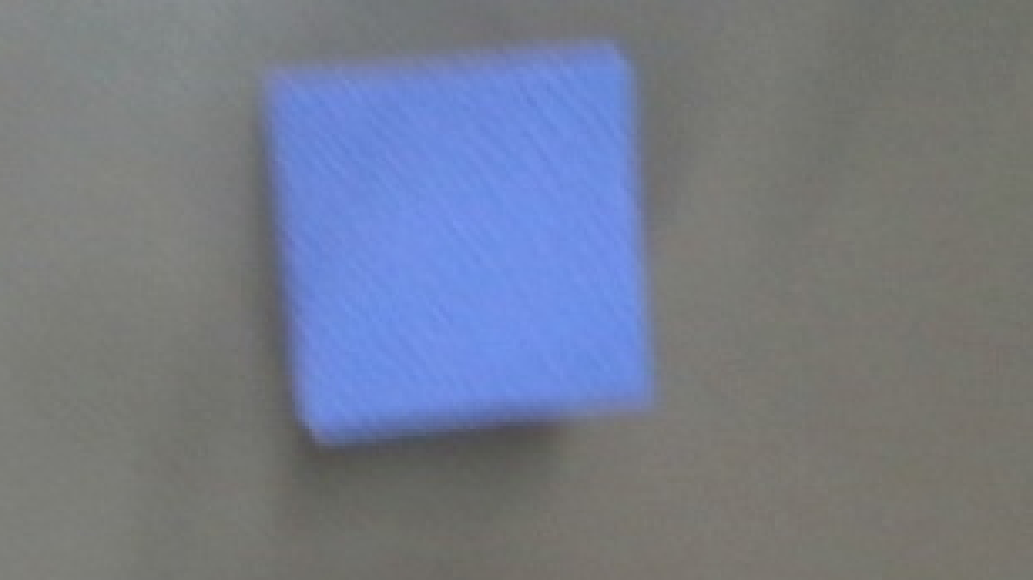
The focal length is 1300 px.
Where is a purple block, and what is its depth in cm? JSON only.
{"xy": [454, 192], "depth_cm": 21.7}
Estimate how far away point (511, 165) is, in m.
0.22
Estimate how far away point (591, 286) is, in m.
0.22
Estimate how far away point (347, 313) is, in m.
0.22
